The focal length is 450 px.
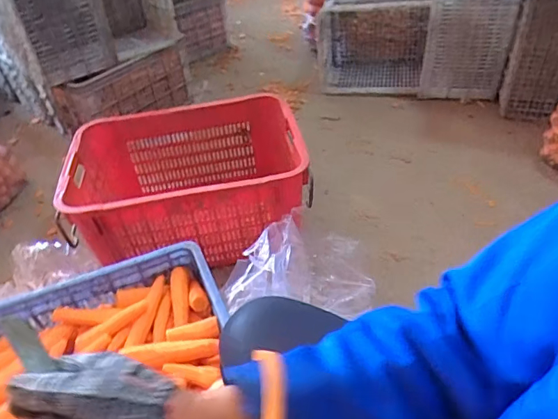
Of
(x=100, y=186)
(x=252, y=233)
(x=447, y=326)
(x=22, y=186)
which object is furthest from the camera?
(x=22, y=186)

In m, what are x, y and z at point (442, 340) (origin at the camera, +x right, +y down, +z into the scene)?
(0.123, 0.098, 0.340)

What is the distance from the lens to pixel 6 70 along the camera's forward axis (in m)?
2.253

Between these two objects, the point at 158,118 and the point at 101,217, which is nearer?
the point at 101,217

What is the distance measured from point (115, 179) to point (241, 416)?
50.38 inches

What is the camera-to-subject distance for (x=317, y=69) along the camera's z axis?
7.967 feet

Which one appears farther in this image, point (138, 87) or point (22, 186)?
point (138, 87)

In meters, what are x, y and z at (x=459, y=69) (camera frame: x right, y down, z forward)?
(0.663, -0.512, 1.666)

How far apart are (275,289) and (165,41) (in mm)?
1725

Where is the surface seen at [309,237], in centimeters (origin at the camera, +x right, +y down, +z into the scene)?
(7.6, 7.0, 113.4)

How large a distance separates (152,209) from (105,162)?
44.6 centimetres

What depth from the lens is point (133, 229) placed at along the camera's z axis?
3.656ft

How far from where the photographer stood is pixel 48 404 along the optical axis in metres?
0.306

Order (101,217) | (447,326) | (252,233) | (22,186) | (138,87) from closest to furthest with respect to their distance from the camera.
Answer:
(447,326) → (101,217) → (252,233) → (22,186) → (138,87)

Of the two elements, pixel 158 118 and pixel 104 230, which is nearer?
pixel 104 230

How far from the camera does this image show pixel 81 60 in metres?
1.806

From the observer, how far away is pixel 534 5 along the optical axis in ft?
3.697

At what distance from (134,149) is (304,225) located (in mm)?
677

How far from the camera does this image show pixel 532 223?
33.0 cm

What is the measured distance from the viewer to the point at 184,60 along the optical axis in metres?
2.200

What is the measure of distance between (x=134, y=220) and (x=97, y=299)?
0.753 ft

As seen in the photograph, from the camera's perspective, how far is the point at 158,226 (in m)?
1.127

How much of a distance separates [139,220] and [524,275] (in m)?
0.942
